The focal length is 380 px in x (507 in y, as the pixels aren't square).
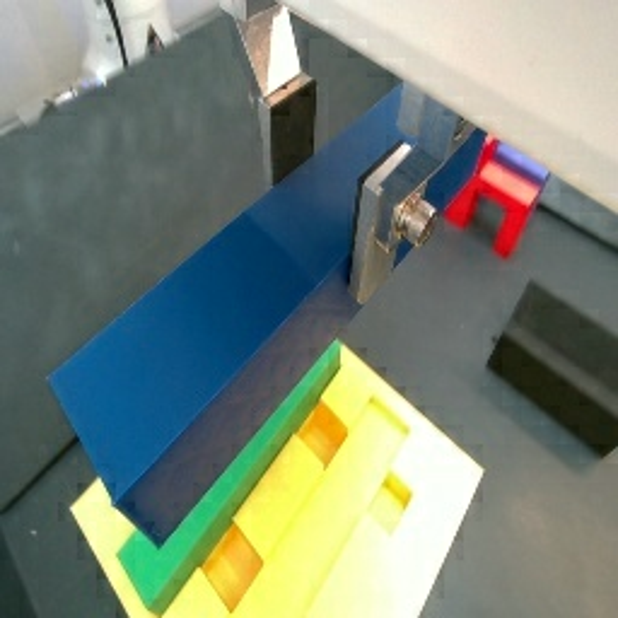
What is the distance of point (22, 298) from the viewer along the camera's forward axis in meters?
0.34

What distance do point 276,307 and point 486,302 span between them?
1.278 feet

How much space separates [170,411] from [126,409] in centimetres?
1.3

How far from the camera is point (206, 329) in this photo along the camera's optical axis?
123 mm

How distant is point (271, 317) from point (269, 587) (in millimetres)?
202

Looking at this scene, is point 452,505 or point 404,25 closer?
point 404,25

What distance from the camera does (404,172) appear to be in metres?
0.12

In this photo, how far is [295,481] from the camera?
11.67 inches

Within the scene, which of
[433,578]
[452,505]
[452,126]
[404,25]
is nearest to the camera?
[404,25]

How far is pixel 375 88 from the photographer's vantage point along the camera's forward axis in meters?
0.60

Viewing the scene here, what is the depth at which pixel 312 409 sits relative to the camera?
1.088ft

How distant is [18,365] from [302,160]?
0.32m

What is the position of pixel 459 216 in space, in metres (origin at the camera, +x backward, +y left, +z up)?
(-0.498, -0.209, 0.095)

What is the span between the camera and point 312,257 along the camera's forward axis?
0.14m

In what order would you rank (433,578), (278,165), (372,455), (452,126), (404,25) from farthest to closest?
(372,455) → (433,578) → (278,165) → (452,126) → (404,25)

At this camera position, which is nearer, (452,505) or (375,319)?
(452,505)

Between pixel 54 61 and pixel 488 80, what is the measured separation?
34.75 inches

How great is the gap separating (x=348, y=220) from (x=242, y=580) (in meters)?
0.24

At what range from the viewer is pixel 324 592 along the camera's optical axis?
0.26m

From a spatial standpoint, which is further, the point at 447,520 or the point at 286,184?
the point at 447,520

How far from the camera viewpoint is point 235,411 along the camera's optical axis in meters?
0.12

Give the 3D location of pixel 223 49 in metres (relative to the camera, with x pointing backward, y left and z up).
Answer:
(-0.454, 0.095, 0.238)

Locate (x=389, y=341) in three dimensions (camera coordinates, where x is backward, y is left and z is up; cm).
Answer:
(-42.2, -9.8, -2.5)
